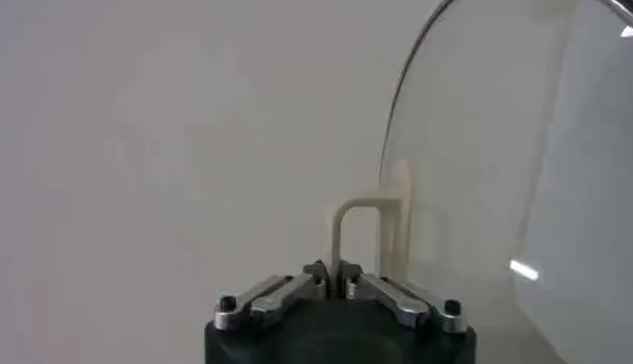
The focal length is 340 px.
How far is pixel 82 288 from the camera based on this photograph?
68.4cm

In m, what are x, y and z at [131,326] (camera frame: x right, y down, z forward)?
(-0.372, 0.289, 0.679)

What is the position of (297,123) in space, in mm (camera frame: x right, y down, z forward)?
(-30, -93, 549)

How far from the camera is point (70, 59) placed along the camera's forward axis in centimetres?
56.4

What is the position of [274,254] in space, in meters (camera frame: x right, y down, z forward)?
(-0.076, 0.130, 0.615)

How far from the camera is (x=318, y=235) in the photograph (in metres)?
0.597

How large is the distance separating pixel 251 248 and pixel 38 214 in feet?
1.394

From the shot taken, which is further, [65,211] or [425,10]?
[65,211]

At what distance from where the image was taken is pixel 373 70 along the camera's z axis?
1.687ft

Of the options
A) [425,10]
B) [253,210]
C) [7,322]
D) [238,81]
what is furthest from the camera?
[7,322]

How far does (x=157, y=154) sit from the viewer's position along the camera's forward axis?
592mm

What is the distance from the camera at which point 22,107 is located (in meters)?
0.600

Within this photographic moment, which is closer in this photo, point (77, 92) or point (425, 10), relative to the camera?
point (425, 10)

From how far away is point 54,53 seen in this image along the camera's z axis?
0.564m

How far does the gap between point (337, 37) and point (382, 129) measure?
15.3cm

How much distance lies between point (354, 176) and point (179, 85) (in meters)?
0.324

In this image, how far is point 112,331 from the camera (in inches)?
27.49

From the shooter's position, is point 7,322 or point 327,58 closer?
point 327,58

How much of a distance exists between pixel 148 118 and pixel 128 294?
346mm

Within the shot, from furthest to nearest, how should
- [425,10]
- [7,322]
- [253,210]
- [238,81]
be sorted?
[7,322] → [253,210] → [238,81] → [425,10]

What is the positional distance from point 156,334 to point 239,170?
0.390 m

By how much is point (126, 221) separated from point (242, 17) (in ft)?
1.371

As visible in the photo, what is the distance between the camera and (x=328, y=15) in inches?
19.70
